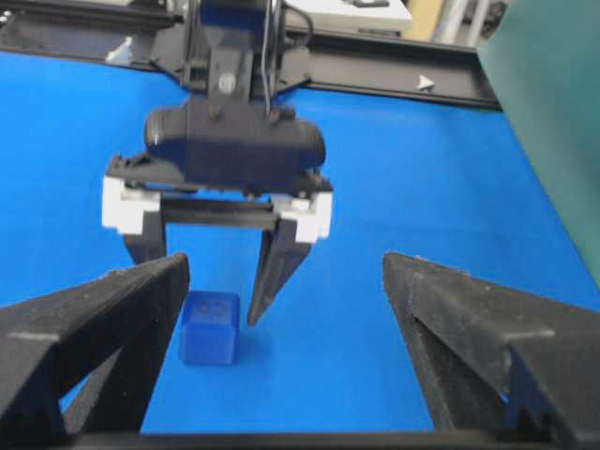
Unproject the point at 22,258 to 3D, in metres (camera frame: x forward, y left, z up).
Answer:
(0.489, 0.220, -0.020)

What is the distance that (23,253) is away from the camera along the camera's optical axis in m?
0.493

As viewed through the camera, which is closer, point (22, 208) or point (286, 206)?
point (286, 206)

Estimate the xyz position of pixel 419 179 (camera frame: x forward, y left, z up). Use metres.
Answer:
(0.650, -0.131, 0.057)

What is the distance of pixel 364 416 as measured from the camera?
42.5cm

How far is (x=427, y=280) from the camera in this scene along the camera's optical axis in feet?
0.425

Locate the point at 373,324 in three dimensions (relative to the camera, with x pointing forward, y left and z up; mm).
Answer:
(488, -62, -73)

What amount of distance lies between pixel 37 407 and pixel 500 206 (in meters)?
0.603

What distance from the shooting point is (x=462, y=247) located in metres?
0.577

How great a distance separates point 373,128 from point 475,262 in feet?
0.738

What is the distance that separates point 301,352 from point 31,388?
38.1cm

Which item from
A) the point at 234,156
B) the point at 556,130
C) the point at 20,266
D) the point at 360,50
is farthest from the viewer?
the point at 360,50

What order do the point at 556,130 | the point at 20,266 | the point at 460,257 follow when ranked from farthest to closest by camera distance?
the point at 556,130
the point at 460,257
the point at 20,266

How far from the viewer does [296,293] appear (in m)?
0.502

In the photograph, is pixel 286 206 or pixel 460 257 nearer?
pixel 286 206

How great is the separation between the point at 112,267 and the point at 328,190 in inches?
9.14

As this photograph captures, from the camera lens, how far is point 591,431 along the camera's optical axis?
7.6 cm

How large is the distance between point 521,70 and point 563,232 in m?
0.264

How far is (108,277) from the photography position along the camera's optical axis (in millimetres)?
128

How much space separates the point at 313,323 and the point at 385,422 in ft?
0.314

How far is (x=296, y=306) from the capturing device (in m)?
0.492

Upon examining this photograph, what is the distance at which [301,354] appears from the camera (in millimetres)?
457

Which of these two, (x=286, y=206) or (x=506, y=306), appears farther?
(x=286, y=206)
